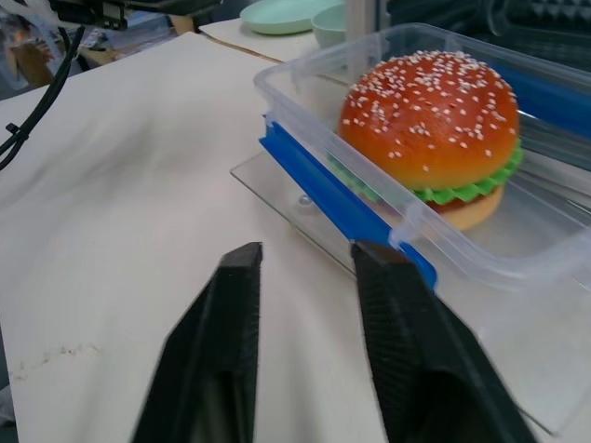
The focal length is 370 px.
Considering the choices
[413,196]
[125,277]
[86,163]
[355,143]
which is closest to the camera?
[413,196]

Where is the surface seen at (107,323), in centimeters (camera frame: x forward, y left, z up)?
(23.0, 12.0, -6.5)

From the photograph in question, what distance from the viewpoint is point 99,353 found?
0.22 metres

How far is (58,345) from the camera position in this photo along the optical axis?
0.737ft

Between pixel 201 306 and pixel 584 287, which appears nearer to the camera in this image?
pixel 201 306

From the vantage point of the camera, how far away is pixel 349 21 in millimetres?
281

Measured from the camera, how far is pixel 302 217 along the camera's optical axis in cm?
26.4

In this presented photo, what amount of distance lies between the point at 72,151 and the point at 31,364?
0.27 m

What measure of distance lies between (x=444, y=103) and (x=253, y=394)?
17.1cm

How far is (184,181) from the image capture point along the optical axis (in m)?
0.33

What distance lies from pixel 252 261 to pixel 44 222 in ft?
1.05

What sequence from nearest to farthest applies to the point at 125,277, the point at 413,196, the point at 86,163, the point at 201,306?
the point at 201,306 < the point at 413,196 < the point at 125,277 < the point at 86,163

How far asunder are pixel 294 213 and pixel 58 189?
0.821ft

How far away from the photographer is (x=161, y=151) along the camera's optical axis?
1.239 feet

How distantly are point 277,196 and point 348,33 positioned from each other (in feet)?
0.46

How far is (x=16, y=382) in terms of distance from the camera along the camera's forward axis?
208mm

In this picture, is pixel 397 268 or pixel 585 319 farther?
pixel 585 319

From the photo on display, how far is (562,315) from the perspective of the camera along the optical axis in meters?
0.18

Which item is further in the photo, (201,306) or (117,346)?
(117,346)

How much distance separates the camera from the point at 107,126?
0.44 metres

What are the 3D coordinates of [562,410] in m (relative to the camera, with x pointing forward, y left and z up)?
(0.154, -0.112, -0.080)

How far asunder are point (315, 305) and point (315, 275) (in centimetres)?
2.1

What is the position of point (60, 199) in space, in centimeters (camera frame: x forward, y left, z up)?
(34.3, 22.4, 2.1)
